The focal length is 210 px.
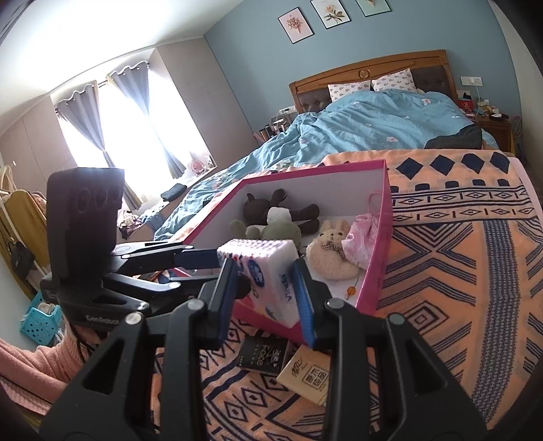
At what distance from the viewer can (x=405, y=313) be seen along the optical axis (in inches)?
7.01

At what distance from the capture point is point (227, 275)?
9.9 cm

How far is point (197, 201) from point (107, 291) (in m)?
1.09

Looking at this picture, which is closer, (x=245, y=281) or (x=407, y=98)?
(x=245, y=281)

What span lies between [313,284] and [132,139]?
2.72 m

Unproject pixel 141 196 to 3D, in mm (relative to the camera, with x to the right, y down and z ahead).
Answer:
(-1495, -196, 2246)

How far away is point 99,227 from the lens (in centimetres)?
12.7

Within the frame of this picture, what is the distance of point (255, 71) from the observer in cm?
229.2

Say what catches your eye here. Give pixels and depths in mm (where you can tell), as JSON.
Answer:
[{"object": "tan packet", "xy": [306, 377], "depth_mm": 159}, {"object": "blue duvet", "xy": [366, 126], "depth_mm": 1038}, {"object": "black packet", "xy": [263, 354], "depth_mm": 206}, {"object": "orange patterned blanket", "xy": [457, 271]}]

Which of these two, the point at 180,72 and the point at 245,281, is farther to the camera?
the point at 180,72

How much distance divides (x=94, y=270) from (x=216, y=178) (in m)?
1.27

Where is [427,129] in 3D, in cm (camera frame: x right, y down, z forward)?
(78.3, -39.7, 70.3)

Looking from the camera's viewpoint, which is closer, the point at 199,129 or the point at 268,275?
the point at 268,275

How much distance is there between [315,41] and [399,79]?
0.99m

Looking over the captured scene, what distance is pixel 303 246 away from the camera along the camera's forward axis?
347mm

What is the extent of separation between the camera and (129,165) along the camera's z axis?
208.4 cm

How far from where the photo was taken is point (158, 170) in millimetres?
2386

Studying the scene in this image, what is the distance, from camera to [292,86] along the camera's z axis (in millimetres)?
2115
